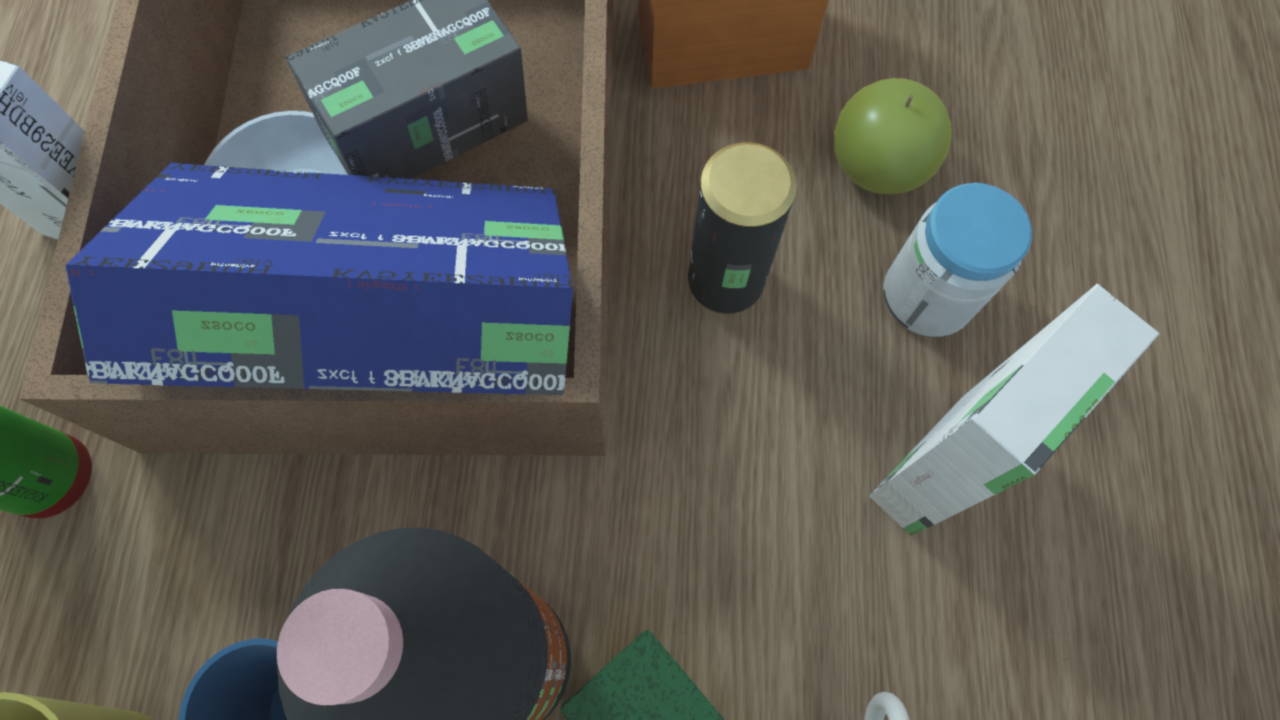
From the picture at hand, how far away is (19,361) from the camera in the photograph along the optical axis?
1.951 ft

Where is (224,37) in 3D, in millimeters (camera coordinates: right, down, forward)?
(-308, -239, 660)

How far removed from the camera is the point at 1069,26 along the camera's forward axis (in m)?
0.692

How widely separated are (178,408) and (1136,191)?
645mm

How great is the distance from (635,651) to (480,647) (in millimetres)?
234

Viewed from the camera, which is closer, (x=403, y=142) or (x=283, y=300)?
(x=283, y=300)

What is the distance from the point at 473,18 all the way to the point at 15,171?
27.7 centimetres

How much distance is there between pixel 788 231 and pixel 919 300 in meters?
0.112

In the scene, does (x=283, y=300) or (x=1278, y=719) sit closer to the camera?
(x=283, y=300)

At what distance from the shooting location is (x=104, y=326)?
0.411m

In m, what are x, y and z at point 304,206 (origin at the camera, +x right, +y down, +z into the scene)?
(-0.184, -0.084, 0.488)

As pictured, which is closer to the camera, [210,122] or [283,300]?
[283,300]

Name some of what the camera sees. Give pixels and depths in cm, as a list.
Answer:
- box (1016, 413): 39.6 cm

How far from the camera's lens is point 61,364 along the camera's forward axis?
0.475 m

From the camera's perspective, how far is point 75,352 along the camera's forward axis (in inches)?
19.16

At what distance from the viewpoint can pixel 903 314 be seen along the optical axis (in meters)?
0.591

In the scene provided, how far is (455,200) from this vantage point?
524 mm

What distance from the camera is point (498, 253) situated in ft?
1.517
